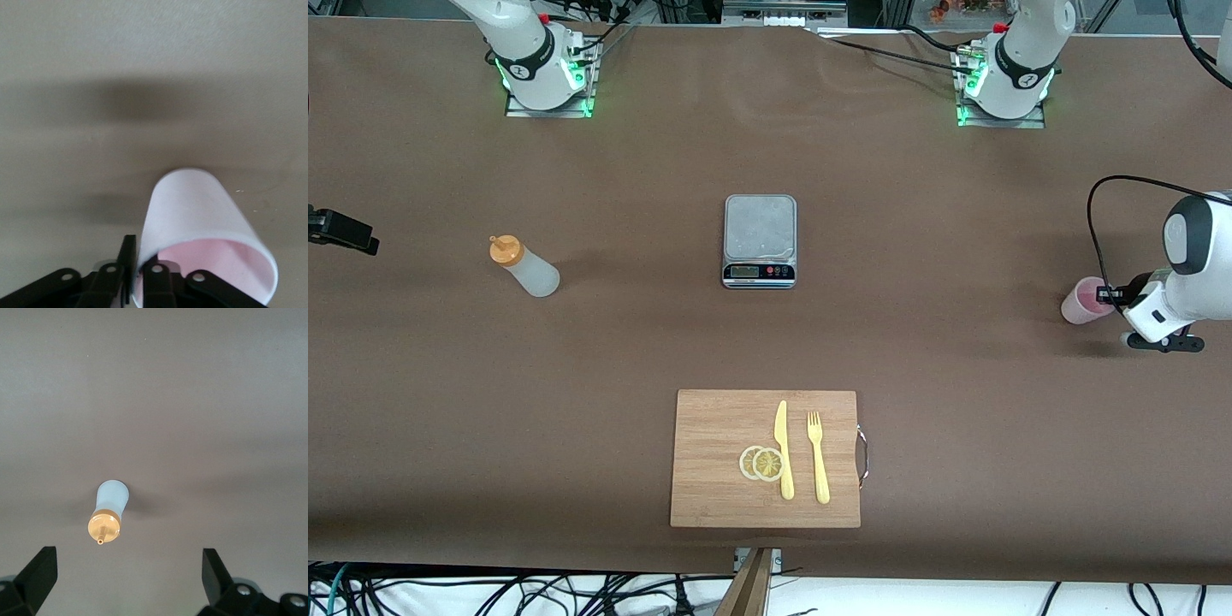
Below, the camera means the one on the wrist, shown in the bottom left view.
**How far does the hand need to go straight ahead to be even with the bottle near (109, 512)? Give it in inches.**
Roughly 9.8 inches ahead of the tips.

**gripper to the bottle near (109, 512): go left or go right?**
Left, as far as I can tell.

